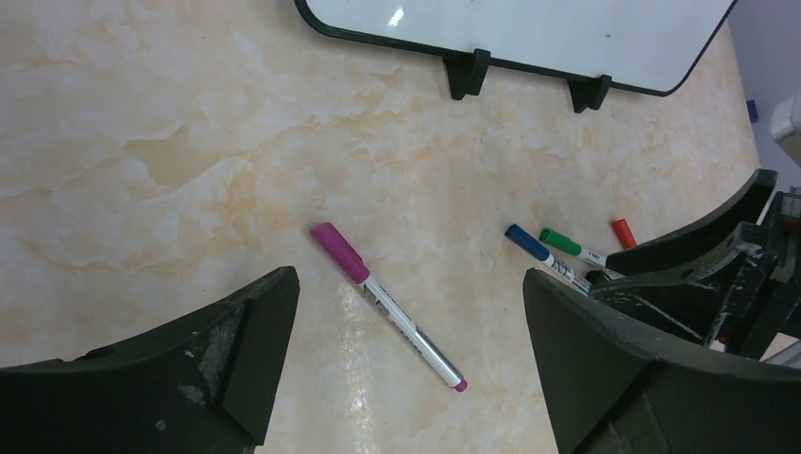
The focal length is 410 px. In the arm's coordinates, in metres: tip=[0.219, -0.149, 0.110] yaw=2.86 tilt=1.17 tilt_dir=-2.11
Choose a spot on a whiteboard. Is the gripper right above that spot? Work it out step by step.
Whiteboard: pixel (635, 40)
Spot straight below the gripper: (317, 294)
Offset right in the image ≈ 0.257 m
Offset up in the image ≈ 0.227 m
Image right, in the arm's axes = (cos(yaw), sin(yaw)) = (cos(2.86), sin(2.86)) = (-0.961, 0.278)
Image up, in the arm's axes = (-sin(yaw), cos(yaw)) = (-0.278, -0.961)
Move = offset right × image right + offset up × image up = 0.257 × (-0.961, 0.278) + 0.227 × (-0.278, -0.961) = (-0.310, -0.147) m
Goal = tip + move = (0.219, -0.149) + (-0.310, -0.147) = (-0.091, -0.296) m
Distance to move = √((-0.310)² + (-0.147)²) = 0.343 m
Lined up (within 0.02 m)? 0.343 ≥ 0.02, so no
